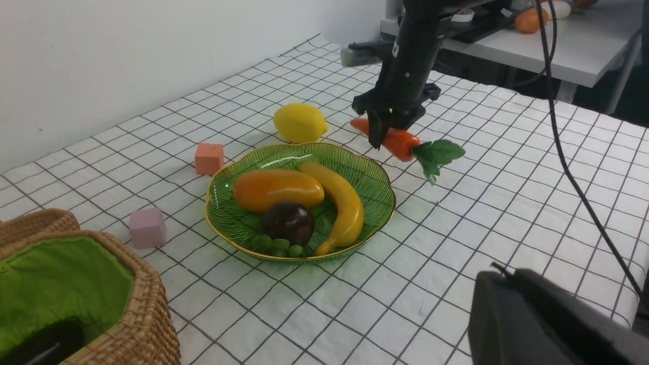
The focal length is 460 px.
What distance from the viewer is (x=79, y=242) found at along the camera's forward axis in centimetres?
41.2

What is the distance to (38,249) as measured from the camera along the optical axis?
40.8 cm

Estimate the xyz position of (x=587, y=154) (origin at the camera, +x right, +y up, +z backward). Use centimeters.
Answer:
(43.8, 5.7, -77.8)

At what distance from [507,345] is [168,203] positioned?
2.057 ft

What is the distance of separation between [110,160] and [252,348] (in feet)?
1.44

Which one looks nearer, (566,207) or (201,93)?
(566,207)

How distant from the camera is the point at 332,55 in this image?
1.13 meters

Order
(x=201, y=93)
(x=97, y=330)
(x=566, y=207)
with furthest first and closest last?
(x=201, y=93)
(x=566, y=207)
(x=97, y=330)

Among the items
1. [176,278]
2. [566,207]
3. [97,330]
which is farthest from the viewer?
[566,207]

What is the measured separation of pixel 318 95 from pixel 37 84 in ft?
1.60

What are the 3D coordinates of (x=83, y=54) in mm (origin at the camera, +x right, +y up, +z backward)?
(-389, 213, -732)

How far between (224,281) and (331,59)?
2.354 ft

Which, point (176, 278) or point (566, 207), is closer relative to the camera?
point (176, 278)

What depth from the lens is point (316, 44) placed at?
3.902 ft

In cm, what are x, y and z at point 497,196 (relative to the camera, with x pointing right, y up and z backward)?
(25.1, -1.3, -68.1)

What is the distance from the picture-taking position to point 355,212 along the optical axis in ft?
1.88

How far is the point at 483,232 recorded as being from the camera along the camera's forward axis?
0.62 meters

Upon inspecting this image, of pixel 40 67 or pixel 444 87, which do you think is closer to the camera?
pixel 40 67

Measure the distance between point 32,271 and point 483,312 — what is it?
0.43 metres

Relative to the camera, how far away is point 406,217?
64.3 cm

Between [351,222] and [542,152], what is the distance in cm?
41.7

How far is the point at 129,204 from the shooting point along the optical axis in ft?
2.14

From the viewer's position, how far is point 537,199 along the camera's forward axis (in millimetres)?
676
